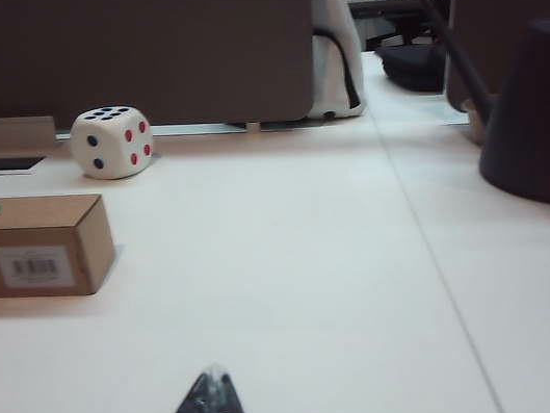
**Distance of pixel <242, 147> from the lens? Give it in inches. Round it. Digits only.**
29

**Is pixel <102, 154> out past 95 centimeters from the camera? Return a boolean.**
False

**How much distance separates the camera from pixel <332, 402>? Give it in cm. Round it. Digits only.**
30

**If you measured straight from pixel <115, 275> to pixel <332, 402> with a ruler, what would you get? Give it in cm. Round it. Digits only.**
23

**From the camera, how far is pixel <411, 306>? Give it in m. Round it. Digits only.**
0.38

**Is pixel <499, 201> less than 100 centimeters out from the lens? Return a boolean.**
True

